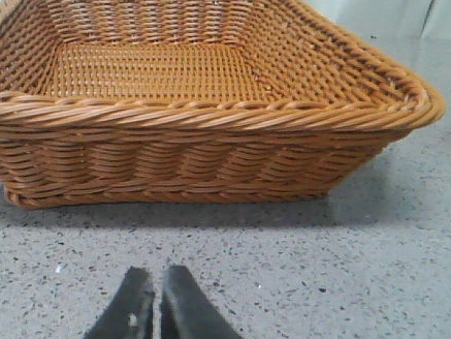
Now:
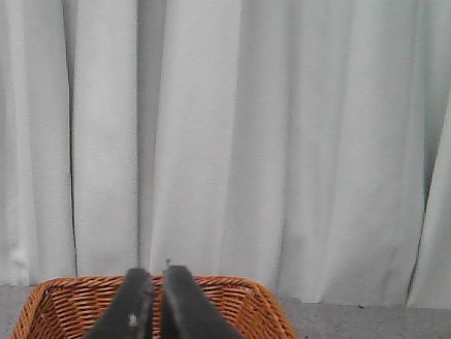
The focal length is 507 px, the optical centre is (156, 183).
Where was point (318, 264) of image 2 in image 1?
out of view
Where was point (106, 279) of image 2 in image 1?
out of view
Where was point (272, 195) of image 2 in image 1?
out of view
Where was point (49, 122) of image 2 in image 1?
out of view
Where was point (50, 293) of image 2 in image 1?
out of view
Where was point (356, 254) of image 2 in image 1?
out of view
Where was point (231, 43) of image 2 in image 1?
out of view
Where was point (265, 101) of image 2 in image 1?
out of view
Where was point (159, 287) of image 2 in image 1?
on the gripper
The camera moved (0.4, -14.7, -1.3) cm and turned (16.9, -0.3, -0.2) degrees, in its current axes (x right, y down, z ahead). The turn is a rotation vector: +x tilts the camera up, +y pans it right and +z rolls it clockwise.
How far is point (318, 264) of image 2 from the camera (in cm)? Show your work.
Same point in image 1: out of view, so can't triangulate
Estimated depth ≈ 65.9 cm
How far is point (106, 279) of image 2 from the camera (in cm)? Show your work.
Same point in image 1: out of view, so can't triangulate
Estimated depth ≈ 53.9 cm
